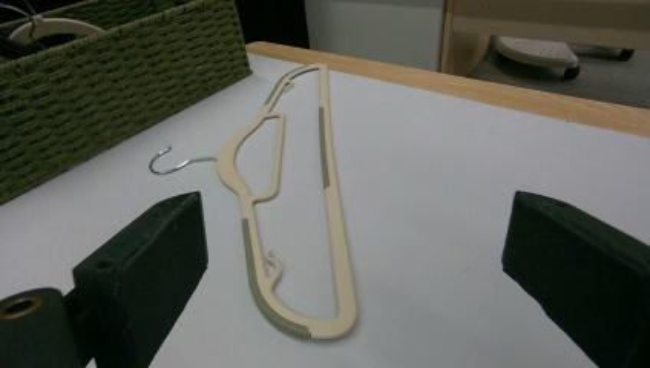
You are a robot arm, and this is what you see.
(1) Determine whether the spot at pixel 241,327 is located at a distance greater than 0.3 m from the camera.
Solution: nope
(2) Determine whether the spot at pixel 105,49 is located at a distance greater than 0.25 m from the camera.
Solution: yep
(3) Determine whether the spot at pixel 40,174 is located at a distance greater than 0.29 m from the camera.
Solution: yep
